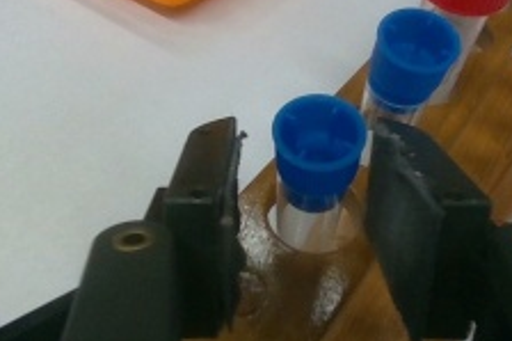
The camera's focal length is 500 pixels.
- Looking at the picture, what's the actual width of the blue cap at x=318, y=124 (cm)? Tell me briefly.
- 1.2cm, roughly.
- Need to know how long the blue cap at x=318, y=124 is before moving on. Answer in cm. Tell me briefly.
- Best guess, 1.9cm.
